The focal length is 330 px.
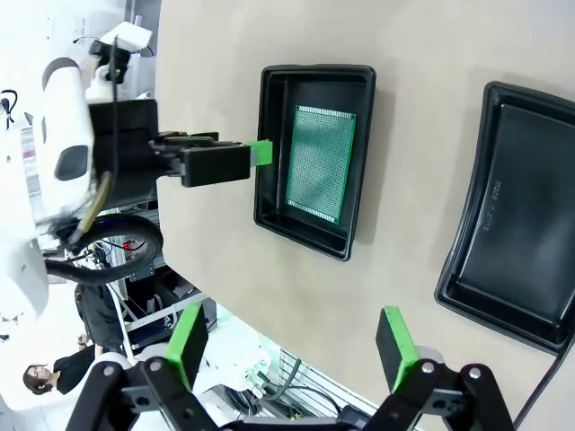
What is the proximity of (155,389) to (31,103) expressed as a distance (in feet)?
10.185

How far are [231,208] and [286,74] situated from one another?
22.4cm

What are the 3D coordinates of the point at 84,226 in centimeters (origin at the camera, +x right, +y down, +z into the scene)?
(-14.1, 0.1, 19.3)

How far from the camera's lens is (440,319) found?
0.948 feet

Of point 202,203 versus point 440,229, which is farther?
point 202,203

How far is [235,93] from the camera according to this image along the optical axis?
414 mm

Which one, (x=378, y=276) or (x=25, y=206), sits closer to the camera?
(x=25, y=206)

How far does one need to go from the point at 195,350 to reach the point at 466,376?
10.0cm

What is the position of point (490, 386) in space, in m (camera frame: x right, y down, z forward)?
(0.063, 0.051, 0.077)

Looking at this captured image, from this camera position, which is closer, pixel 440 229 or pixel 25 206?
pixel 25 206

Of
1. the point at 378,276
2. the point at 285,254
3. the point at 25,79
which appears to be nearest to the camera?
the point at 378,276

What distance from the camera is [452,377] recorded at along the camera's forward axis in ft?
0.290

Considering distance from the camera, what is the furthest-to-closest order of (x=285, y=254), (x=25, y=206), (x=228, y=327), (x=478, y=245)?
1. (x=228, y=327)
2. (x=285, y=254)
3. (x=478, y=245)
4. (x=25, y=206)

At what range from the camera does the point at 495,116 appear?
0.202m

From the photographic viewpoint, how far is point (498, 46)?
19.3cm

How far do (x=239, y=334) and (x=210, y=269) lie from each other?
0.258m

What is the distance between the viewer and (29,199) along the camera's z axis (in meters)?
0.166

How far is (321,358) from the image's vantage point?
420mm

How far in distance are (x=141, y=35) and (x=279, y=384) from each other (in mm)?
754

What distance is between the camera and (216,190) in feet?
1.619

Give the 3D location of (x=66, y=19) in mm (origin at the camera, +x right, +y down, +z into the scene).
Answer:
(-2004, -1873, 1986)

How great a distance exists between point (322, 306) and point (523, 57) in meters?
0.352

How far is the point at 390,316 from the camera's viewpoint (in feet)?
0.404
